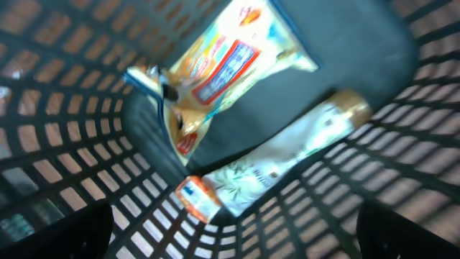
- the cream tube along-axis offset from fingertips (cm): 16.7
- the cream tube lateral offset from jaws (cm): 1.2 to the right
